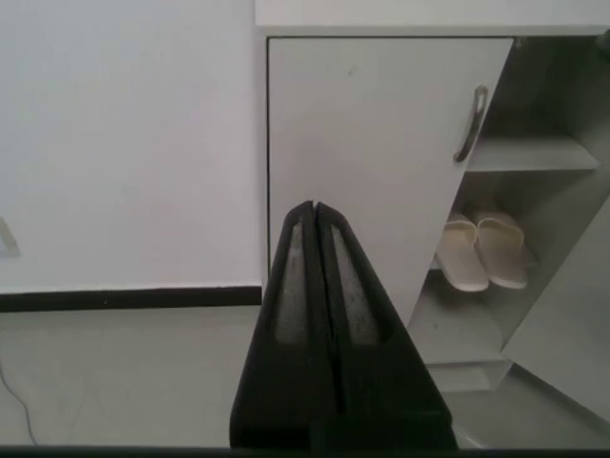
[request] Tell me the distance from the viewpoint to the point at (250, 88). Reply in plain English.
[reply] Roughly 28.3 in from the viewpoint.
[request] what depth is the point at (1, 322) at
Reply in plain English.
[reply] 40.2 in from the camera.
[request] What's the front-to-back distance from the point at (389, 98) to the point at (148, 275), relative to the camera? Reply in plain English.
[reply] The point at (148, 275) sits 21.8 in further back.
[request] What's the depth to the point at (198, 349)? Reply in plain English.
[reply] Close to 40.0 in.
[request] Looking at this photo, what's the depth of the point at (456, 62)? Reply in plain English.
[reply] Approximately 17.6 in.
